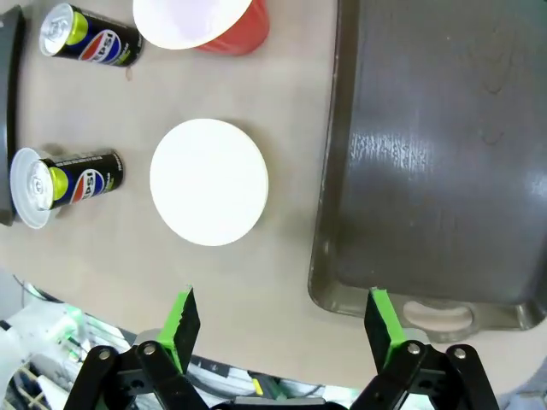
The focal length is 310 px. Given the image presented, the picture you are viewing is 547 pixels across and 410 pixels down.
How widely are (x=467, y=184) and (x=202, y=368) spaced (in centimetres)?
57.7

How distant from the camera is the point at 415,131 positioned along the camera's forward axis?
255mm

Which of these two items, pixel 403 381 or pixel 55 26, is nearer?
pixel 403 381

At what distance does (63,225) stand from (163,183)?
0.791 ft

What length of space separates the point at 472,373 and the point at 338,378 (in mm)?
316

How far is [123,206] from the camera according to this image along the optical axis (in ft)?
1.134

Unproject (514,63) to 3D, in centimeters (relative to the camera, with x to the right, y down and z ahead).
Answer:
(23.0, -14.4, 21.2)

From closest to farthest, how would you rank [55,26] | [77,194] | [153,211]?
[55,26] < [77,194] < [153,211]

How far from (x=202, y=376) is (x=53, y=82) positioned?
61.4 cm

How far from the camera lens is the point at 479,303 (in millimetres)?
281

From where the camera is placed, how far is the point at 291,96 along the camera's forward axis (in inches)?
10.78

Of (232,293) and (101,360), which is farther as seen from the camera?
(232,293)

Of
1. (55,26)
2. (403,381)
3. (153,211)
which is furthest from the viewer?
(153,211)

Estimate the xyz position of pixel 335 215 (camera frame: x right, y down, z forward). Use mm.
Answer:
(54, 4, 288)

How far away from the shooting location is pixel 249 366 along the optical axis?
1.203 feet

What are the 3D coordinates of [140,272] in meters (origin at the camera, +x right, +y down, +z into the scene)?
(-0.175, 0.077, 0.365)

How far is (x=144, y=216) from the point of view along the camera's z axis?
0.342 metres

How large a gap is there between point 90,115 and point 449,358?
1.361 feet

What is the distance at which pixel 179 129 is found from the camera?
25.2 cm

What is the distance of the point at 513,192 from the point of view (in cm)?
24.5

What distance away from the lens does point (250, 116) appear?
0.940 feet

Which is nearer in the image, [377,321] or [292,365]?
[377,321]

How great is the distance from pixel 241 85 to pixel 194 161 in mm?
87
